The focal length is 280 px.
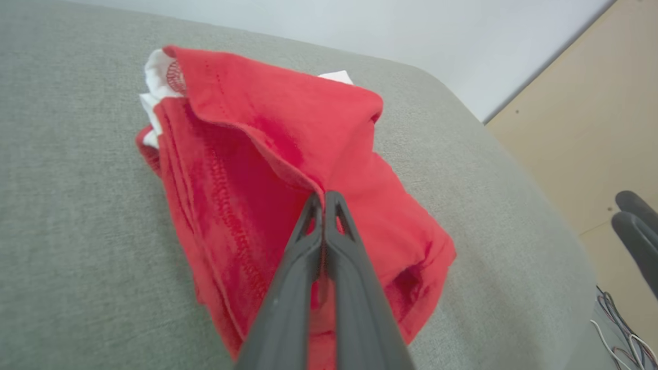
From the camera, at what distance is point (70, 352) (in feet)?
0.326

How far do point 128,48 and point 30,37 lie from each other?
63 millimetres

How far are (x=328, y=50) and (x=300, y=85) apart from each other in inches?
11.72

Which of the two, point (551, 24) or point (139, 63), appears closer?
point (139, 63)

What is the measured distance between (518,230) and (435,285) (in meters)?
0.237

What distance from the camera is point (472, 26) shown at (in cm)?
72.7

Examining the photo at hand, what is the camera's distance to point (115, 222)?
0.133 metres

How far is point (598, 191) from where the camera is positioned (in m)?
0.963

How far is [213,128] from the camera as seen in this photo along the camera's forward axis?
0.436 feet

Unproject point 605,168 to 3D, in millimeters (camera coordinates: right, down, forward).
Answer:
(967, -60, 938)

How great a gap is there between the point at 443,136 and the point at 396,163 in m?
0.149

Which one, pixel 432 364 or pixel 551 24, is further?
pixel 551 24

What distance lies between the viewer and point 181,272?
0.135 meters

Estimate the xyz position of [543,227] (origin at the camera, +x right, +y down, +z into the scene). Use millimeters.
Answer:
(295, 58, 372)

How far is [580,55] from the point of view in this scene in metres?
0.946

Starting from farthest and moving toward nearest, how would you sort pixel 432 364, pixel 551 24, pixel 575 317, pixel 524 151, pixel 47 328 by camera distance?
pixel 524 151, pixel 551 24, pixel 575 317, pixel 432 364, pixel 47 328

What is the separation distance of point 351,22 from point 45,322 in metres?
0.627

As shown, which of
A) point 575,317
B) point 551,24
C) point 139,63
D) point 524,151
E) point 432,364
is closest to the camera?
point 432,364

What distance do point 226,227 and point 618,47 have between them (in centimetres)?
133.4

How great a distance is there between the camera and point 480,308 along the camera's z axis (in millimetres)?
230

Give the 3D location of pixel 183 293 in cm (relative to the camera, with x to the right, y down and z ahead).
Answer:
(-7.2, 5.4, 13.1)

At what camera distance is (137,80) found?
0.643 feet

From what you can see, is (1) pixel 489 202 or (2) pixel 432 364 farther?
(1) pixel 489 202
